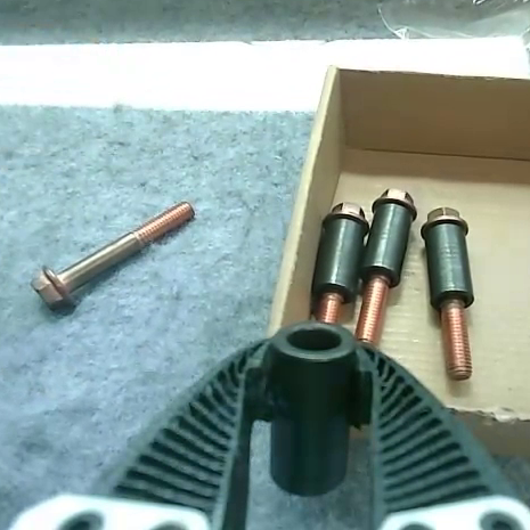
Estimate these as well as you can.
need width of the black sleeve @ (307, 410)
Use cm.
2.1 cm
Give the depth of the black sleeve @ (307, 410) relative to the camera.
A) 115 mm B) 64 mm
A)
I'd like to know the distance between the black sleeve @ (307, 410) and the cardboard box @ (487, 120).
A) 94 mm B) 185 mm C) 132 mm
B)
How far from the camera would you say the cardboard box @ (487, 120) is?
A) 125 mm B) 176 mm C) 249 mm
C)
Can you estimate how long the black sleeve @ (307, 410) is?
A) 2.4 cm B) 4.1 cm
B)
